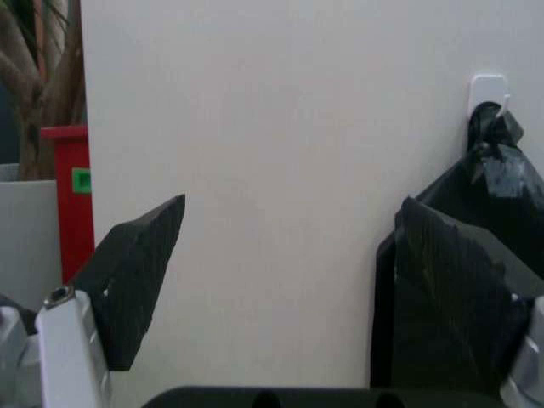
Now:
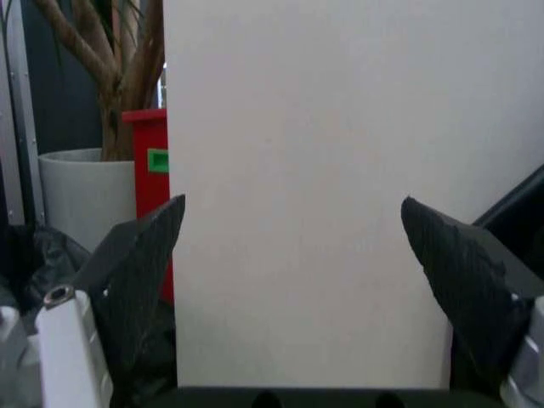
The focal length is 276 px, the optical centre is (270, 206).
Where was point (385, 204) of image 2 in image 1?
[311, 223]
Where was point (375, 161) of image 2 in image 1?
[301, 183]
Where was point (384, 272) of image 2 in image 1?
[313, 287]
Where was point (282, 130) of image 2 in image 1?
[212, 152]
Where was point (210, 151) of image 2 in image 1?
[137, 173]
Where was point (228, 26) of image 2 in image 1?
[154, 47]
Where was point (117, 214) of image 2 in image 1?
[37, 239]
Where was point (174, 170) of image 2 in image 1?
[98, 193]
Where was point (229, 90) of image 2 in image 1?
[157, 111]
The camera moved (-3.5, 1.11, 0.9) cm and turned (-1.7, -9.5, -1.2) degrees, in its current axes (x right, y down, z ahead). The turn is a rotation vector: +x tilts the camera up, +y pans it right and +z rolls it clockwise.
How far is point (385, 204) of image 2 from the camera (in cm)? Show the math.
Match in image 1: (311, 223)
Lens distortion: small
With the camera's turn undone = (311, 223) rotated by (1.7, 9.5, 1.2) degrees = (359, 217)
Shift in x = 359 - 385 = -26 px
Pixels from centre = 359 - 270 = 89 px
Depth = (focal length * move right - pixels from centre * move ahead) / shift = (276 * (-3.5) - 89 * 0.9) / (-26) = (-966 - 80.1) / (-26) = -1046.1 / (-26) = 40.2 cm
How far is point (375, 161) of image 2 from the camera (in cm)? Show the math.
Match in image 1: (301, 183)
Lens distortion: small, but non-square pixels can throw off triangulation
Depth by eye ≈ 40.0 cm
